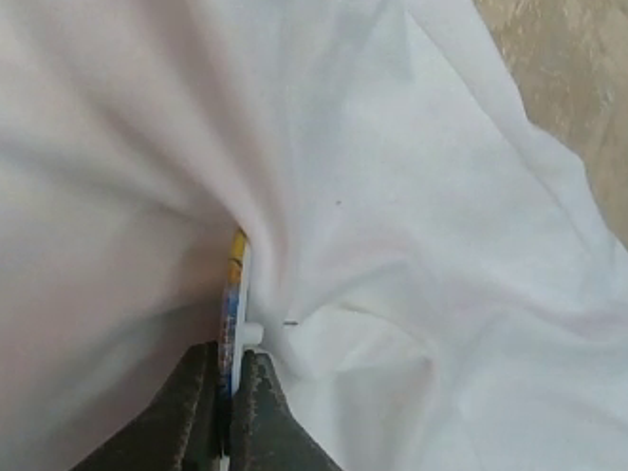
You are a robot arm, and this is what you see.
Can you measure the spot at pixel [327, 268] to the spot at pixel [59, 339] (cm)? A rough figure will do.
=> 6 cm
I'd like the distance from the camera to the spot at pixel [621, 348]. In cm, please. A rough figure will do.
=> 21 cm
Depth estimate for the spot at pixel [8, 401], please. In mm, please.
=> 133 mm
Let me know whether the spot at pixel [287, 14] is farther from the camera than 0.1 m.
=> yes
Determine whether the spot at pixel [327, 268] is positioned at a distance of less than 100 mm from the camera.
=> no
